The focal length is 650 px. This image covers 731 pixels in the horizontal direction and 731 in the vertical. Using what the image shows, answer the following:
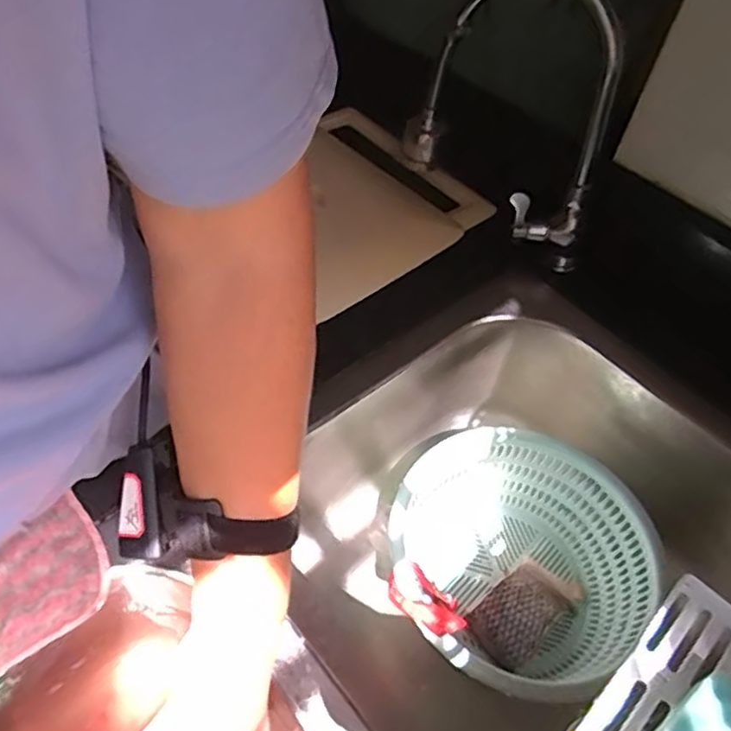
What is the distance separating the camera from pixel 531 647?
0.65 m

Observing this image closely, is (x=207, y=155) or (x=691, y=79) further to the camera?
(x=691, y=79)

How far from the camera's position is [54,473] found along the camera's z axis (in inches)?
13.35

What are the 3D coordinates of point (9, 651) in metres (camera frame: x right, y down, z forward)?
(-0.253, 0.203, 0.459)

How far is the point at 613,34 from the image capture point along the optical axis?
0.56m

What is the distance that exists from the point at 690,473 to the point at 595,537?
0.401 ft

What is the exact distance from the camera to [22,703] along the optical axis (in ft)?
1.66

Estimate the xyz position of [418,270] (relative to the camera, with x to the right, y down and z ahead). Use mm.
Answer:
(71, -129, 892)

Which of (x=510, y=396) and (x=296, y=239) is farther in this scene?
(x=510, y=396)

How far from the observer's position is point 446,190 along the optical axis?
2.696 ft

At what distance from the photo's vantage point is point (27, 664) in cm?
51.3

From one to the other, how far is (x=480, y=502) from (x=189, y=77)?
0.62 m

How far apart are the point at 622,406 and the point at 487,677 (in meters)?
0.30

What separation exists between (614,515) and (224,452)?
49.0 centimetres

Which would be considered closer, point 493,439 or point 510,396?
point 493,439

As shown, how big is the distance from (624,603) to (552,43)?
22.66 inches

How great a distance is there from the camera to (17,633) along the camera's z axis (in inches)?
18.12

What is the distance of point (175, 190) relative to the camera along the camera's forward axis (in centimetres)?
26.8

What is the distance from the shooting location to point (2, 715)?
50.1cm

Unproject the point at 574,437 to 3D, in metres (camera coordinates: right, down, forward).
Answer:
(0.232, 0.080, 0.750)

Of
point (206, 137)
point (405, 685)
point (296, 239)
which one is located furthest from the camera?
point (405, 685)

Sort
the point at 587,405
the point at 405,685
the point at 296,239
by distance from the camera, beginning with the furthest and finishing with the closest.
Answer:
the point at 587,405 → the point at 405,685 → the point at 296,239

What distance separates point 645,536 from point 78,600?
0.52m
